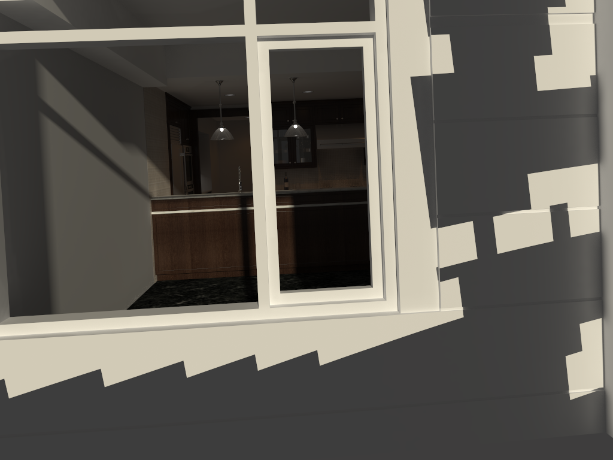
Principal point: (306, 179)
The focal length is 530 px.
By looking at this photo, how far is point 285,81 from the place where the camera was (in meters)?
7.40

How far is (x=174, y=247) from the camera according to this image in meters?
6.82

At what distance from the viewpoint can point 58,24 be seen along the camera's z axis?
12.0ft

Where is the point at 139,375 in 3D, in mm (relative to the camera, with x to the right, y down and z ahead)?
(-917, 1069, 2897)

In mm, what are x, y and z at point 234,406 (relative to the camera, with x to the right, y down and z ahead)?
(-401, 1261, 2939)

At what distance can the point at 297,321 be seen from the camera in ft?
9.68

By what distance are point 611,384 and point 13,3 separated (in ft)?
13.6

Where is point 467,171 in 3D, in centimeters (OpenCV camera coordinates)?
(91, -5, 299)

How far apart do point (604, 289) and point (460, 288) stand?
33.8 inches

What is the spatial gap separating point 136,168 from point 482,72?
4391mm

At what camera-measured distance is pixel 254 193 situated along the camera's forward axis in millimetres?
2986

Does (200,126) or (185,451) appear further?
(200,126)

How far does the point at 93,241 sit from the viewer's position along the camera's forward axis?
185 inches

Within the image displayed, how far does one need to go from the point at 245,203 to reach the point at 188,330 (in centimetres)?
397

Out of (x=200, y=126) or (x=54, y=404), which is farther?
(x=200, y=126)

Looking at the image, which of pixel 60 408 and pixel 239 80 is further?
pixel 239 80

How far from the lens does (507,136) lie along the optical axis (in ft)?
9.86

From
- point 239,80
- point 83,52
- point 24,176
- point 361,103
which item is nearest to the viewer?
point 24,176

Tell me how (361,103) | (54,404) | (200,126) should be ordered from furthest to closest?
(200,126) > (361,103) > (54,404)

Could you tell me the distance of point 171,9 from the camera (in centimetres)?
511

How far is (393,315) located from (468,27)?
65.9 inches

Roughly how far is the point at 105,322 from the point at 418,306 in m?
1.77

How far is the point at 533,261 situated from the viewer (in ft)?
9.98
